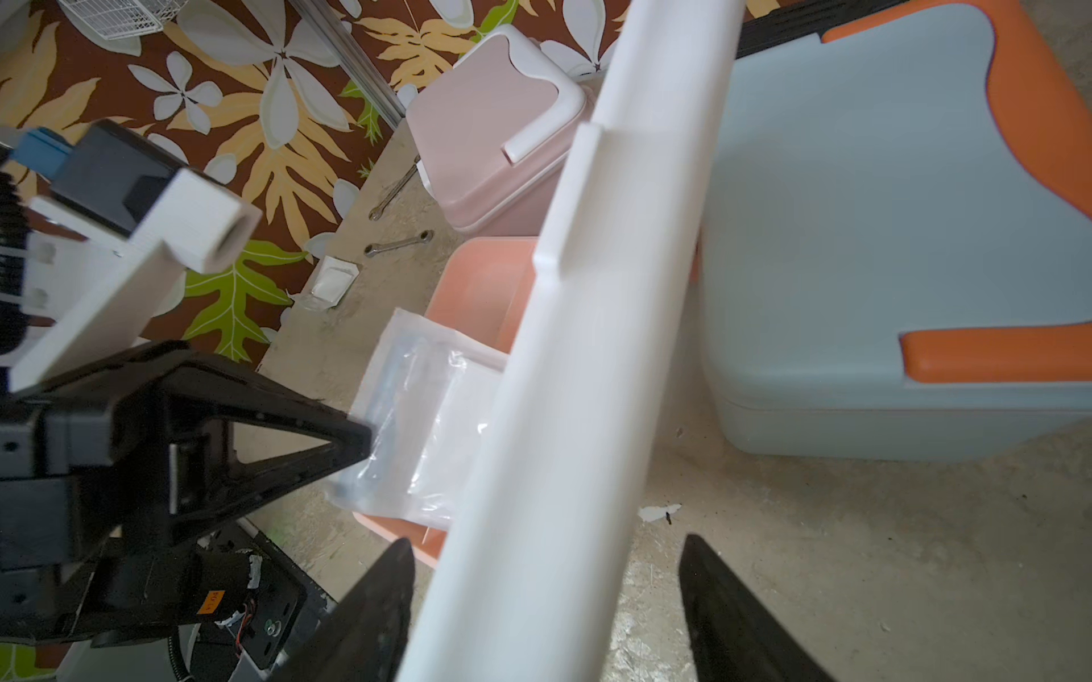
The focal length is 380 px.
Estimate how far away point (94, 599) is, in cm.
31.8
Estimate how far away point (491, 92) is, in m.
0.367
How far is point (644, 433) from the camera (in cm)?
6.4
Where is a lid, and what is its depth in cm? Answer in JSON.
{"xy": [495, 117], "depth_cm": 34.5}
